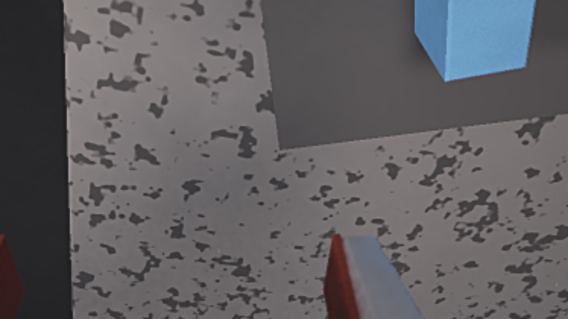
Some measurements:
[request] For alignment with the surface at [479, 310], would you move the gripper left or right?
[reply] Right
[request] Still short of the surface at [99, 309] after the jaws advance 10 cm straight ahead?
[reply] Yep
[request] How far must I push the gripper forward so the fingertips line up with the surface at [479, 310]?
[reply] Around 16.0 cm
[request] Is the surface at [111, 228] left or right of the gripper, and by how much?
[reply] Left 6.1 cm
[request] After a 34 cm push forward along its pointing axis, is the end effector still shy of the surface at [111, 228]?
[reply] Nope
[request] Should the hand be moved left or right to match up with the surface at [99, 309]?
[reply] Left
